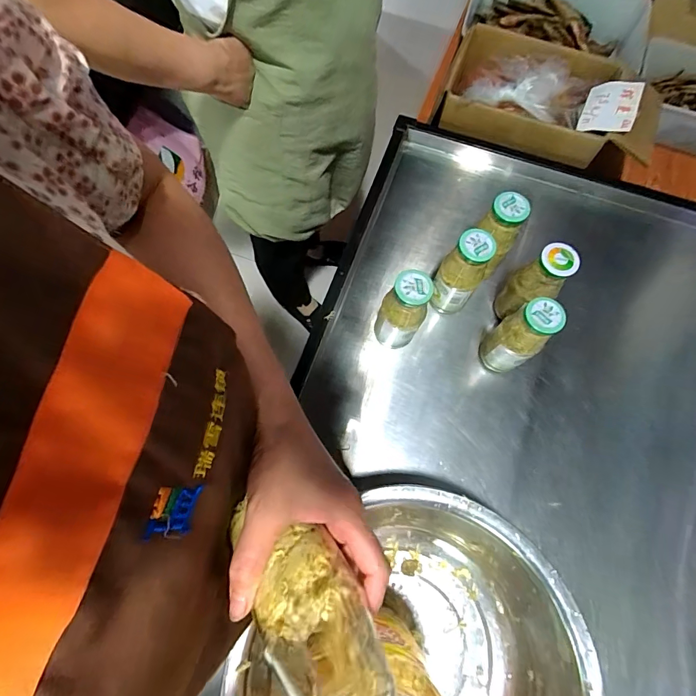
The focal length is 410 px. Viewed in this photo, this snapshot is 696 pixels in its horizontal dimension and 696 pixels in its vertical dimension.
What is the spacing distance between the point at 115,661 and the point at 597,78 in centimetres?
105.5

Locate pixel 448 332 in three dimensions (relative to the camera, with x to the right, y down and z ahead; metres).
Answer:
(0.169, -0.026, 0.693)

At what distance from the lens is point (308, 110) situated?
66.1 centimetres

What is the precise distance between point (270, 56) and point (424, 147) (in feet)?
1.084

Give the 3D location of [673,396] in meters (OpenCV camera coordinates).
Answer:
(0.587, 0.087, 0.740)

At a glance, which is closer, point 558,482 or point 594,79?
point 558,482

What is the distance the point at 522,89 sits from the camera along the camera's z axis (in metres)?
0.770

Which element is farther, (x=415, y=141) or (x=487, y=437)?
(x=415, y=141)

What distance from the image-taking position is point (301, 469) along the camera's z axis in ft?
0.885

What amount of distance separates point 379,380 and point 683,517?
53.9 cm

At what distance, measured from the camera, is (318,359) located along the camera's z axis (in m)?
0.674

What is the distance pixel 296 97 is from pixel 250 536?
0.633 metres

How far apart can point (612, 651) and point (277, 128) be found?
902mm

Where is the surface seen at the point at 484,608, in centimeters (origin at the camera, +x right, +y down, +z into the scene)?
(18.3, 34.9, 54.9)

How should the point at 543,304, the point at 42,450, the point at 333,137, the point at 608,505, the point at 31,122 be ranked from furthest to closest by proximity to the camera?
the point at 333,137, the point at 608,505, the point at 543,304, the point at 31,122, the point at 42,450

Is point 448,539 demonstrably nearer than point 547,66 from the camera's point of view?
Yes

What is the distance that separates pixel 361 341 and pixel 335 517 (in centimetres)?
42.7

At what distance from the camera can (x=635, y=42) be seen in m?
0.947

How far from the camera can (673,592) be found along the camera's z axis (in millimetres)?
599

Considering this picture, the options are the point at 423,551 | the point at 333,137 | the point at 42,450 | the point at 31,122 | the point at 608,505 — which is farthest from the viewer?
the point at 333,137

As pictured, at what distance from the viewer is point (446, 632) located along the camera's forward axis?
54.3cm

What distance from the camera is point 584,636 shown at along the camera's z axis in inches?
17.69

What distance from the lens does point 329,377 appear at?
2.163ft
